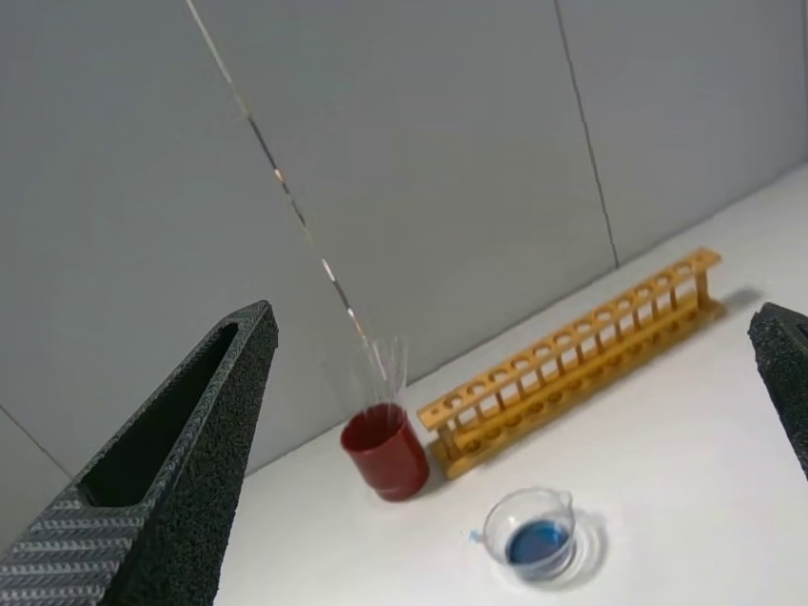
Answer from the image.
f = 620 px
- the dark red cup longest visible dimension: 113 mm
